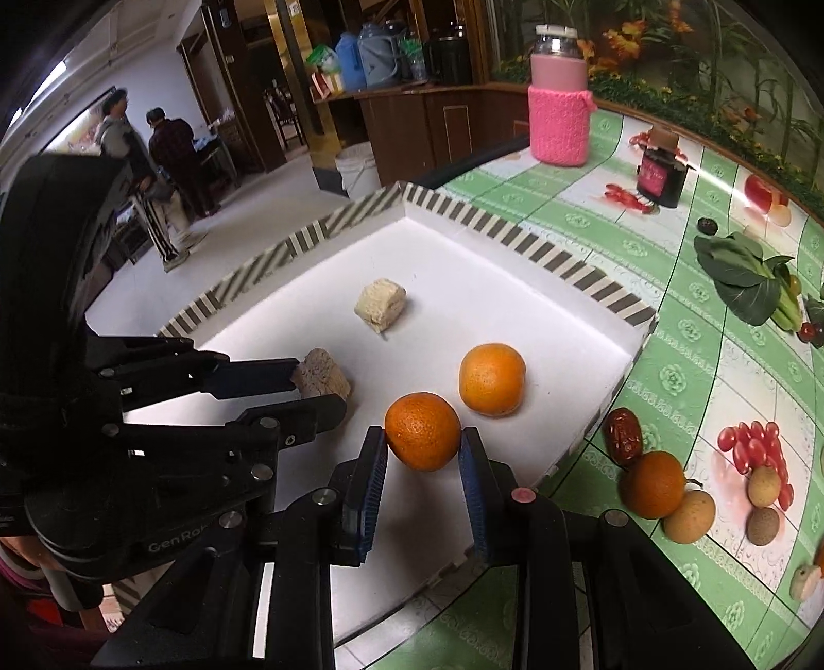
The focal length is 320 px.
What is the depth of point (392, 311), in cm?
18.5
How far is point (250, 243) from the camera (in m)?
1.85
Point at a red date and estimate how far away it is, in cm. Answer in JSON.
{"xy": [623, 436], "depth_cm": 12.3}
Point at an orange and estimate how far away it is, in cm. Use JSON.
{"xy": [423, 438], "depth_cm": 10.9}
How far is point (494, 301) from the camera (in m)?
0.20
